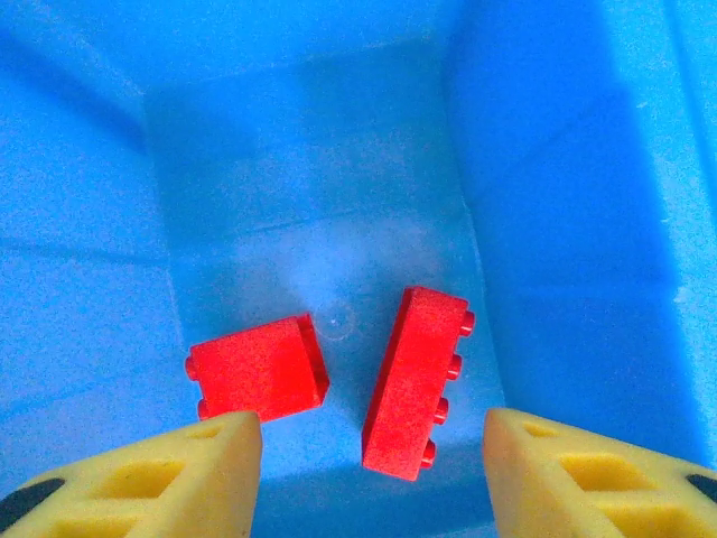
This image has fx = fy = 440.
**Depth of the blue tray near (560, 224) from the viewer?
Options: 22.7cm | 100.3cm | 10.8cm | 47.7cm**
10.8cm

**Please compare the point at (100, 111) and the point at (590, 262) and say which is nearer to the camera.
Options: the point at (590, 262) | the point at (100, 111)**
the point at (590, 262)

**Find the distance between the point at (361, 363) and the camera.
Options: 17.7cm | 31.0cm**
17.7cm

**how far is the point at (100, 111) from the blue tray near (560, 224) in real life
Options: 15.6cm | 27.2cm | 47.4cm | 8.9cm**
15.6cm

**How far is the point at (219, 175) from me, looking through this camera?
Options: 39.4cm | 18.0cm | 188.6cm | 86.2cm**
18.0cm

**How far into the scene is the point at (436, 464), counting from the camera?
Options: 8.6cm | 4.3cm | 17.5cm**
17.5cm

